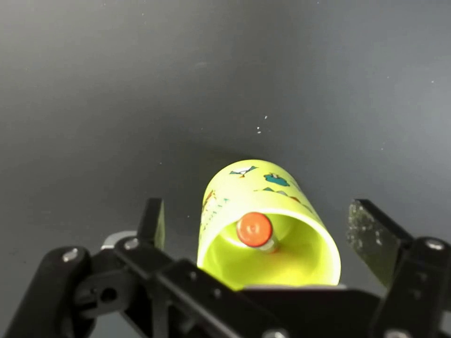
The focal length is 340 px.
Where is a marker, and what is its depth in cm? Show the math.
Location: (253, 226)
Opposite edges: (250, 212), (260, 249)
Apparent size = √((260 − 250)² + (249 − 212)²) = 38 px
Real size ≈ 2.0 cm
Depth = focal length × real size ÷ apparent size = 340 × 2.0 ÷ 38 = 17.9 cm
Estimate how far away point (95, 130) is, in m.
0.29
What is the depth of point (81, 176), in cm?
30.5
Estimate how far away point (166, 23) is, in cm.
25.9
